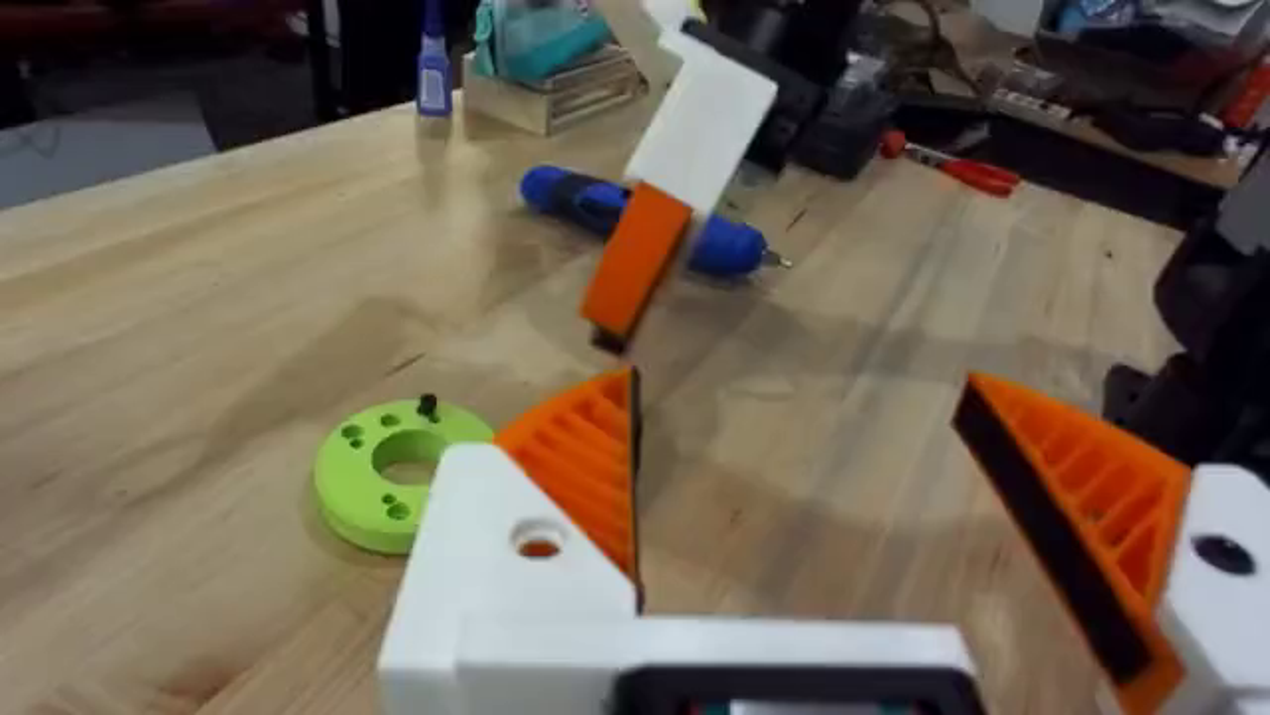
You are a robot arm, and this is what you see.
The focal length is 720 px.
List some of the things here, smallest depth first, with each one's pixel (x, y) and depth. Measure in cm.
black screw: [1225, 555], 10.1 cm
lime green plastic ring: [376, 513], 32.0 cm
blue electric screwdriver: [723, 247], 54.9 cm
teal pouch: [532, 40], 69.9 cm
blue glue bottle: [433, 68], 73.0 cm
red-handled pliers: [985, 177], 82.4 cm
wooden box: [606, 80], 84.2 cm

